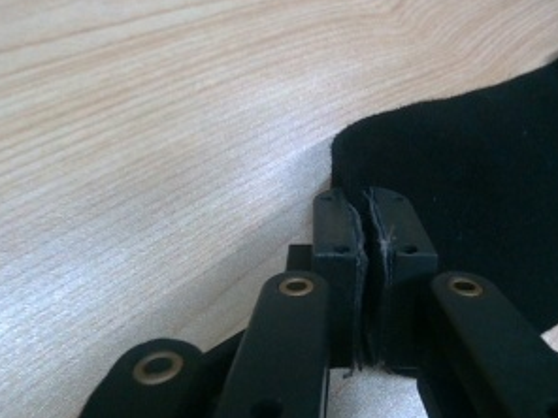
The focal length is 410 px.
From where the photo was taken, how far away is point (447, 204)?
0.106 meters

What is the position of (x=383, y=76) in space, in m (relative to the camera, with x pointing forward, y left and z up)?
(0.143, -0.037, 0.047)

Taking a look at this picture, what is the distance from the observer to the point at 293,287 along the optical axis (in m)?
0.073

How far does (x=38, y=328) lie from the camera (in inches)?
3.76

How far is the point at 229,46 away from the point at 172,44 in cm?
1.8

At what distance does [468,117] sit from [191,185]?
9.0 centimetres

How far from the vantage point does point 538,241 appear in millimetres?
106

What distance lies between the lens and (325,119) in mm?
131

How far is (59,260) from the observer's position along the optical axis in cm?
10.2

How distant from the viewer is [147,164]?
0.380ft

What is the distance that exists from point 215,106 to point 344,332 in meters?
0.080

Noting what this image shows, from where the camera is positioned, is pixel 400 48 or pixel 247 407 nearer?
pixel 247 407

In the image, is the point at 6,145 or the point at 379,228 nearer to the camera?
the point at 379,228

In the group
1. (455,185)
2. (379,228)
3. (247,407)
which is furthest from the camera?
(455,185)

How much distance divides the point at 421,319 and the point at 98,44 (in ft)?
0.400

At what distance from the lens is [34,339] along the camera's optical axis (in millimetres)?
95

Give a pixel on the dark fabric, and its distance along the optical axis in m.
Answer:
[532, 191], 0.116 m

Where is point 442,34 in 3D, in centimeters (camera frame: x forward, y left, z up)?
(15.7, -6.5, 7.0)
